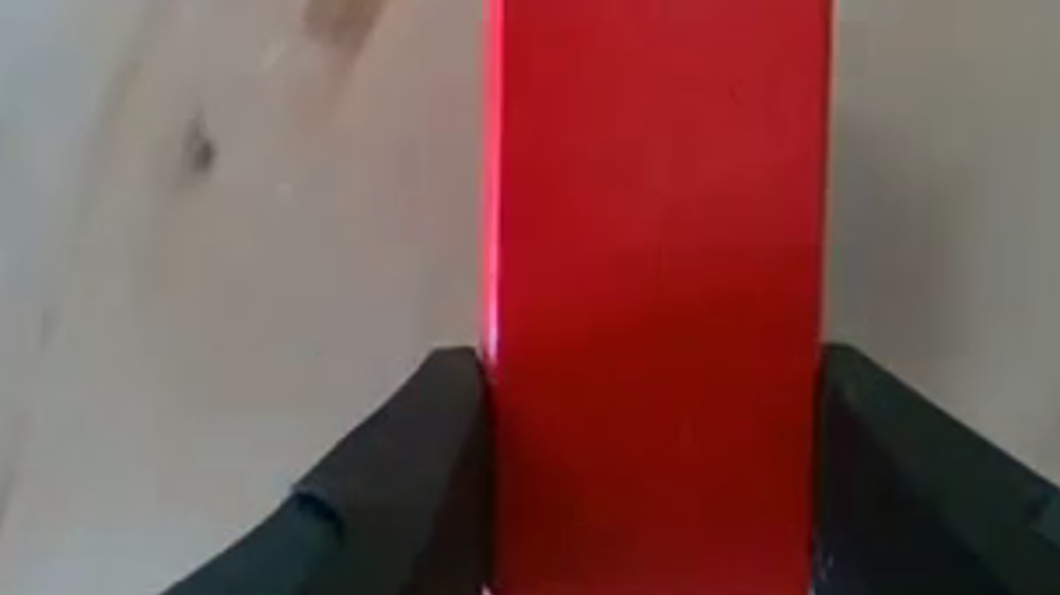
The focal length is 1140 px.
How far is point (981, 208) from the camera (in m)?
0.132
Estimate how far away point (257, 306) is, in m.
0.120
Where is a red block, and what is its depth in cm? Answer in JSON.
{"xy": [659, 22], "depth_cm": 9.5}
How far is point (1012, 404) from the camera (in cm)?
13.5
